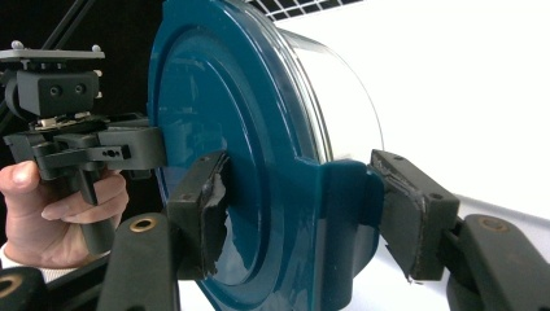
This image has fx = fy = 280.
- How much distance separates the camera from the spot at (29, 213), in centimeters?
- 20.8 centimeters
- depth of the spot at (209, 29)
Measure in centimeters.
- 9.5 centimeters
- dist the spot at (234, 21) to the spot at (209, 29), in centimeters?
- 1.7 centimeters
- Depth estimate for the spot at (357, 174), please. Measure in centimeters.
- 7.1 centimeters
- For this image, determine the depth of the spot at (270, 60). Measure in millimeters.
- 75 millimeters
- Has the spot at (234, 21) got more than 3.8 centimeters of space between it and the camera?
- Yes
